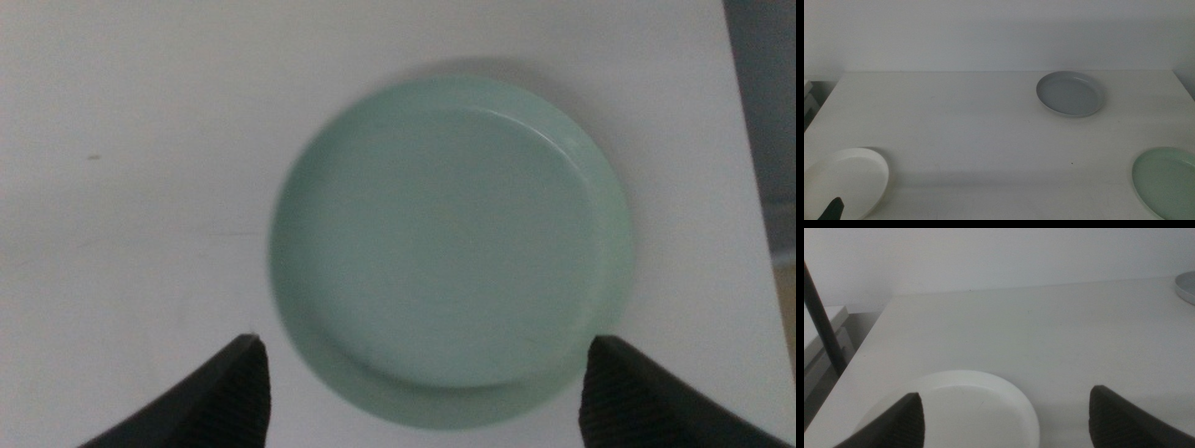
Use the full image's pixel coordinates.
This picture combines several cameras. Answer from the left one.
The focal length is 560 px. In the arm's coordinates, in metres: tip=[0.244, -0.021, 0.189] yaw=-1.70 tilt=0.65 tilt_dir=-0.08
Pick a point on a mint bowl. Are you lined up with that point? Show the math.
Mint bowl: pixel (448, 243)
Where the gripper would land if lowered vertically: (422, 390)
Error right in the picture ≈ 0.015 m
Error up in the picture ≈ 0.074 m
Picture right, in the arm's axes = (cos(yaw), sin(yaw)) = (cos(-1.70), sin(-1.70)) = (-0.129, -0.992)
Picture up, in the arm's axes = (-sin(yaw), cos(yaw)) = (0.992, -0.129)
Move = error right × picture right + error up × picture up = 0.015 × (-0.129, -0.992) + 0.074 × (0.992, -0.129) = (0.071, -0.024) m
Goal = tip + move = (0.244, -0.021) + (0.071, -0.024) = (0.315, -0.045) m
Distance to move = √(0.071² + (-0.024)²) = 0.075 m
Lined up (within 0.02 m)? 0.075 ≥ 0.02, so no
